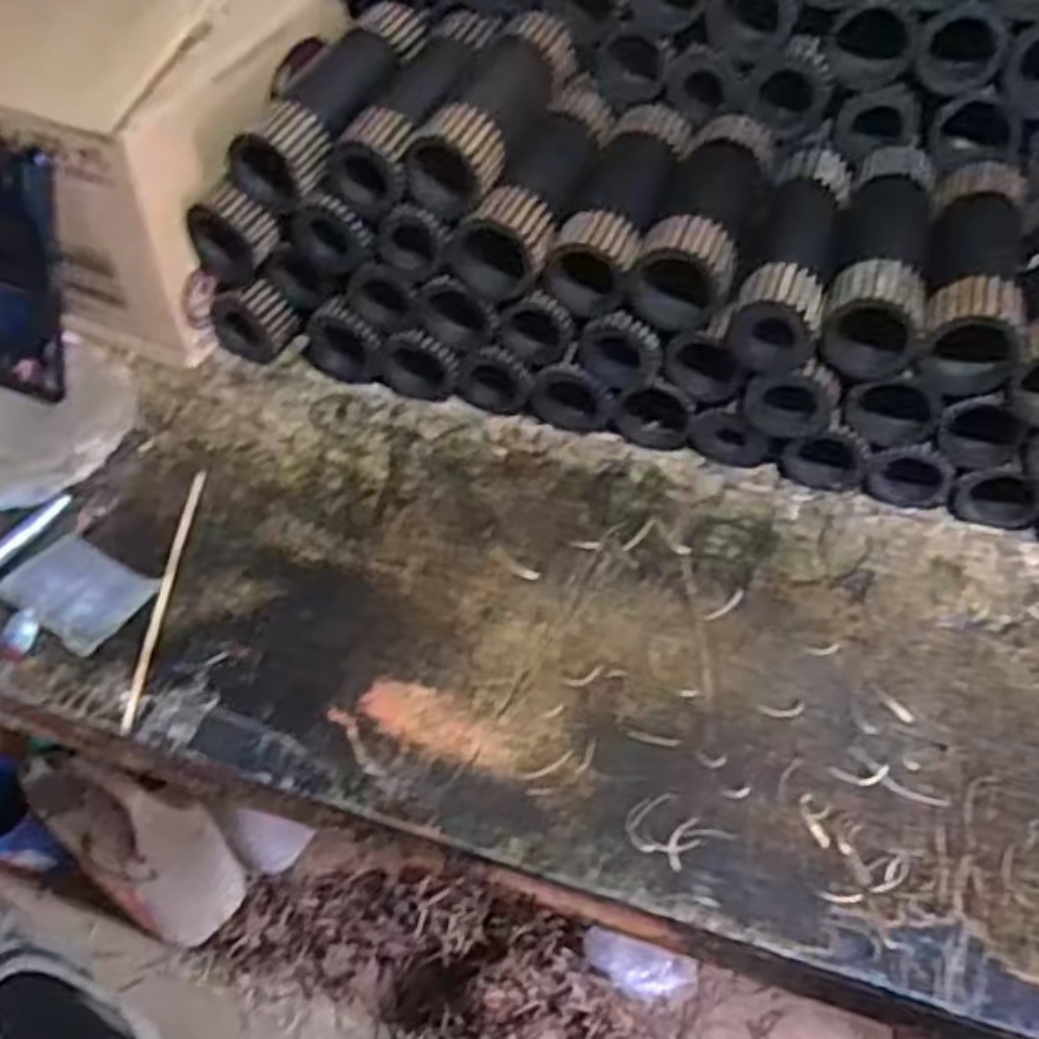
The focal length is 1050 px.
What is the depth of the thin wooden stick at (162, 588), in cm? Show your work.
Opposite edges: (198, 470), (124, 733)
Physical size ≈ 16.8 cm
Size in pixels = √((198 - 124)² + (733 - 470)²) = 273 px
Depth = focal length · physical size / size in pixels = 1050 · 16.8 / 273 = 64.6 cm
